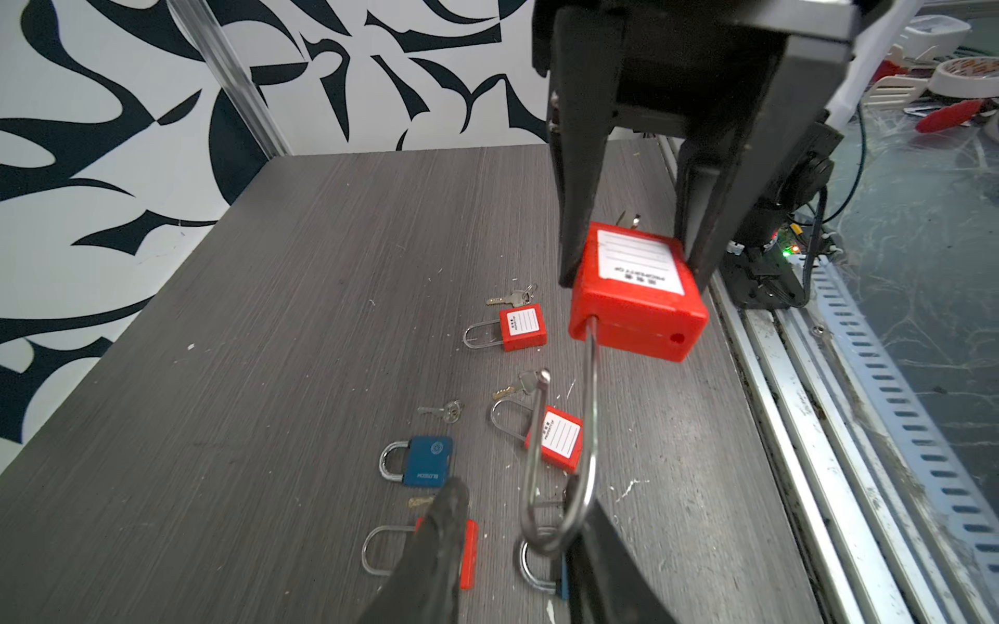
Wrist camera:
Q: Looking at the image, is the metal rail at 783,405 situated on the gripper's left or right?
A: Right
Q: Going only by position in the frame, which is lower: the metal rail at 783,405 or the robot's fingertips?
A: The robot's fingertips
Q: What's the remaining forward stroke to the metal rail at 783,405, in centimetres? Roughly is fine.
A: Approximately 17 centimetres
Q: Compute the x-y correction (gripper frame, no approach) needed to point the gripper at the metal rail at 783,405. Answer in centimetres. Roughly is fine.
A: Right by 25 centimetres; down by 13 centimetres
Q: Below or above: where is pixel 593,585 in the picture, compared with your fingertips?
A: Below
